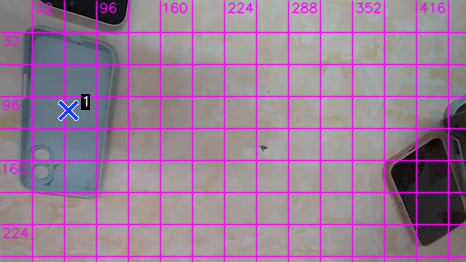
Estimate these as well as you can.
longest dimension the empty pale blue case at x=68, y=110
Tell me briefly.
It's about 153 millimetres long.
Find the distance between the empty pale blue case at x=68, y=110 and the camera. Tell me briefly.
Roughly 259 millimetres.
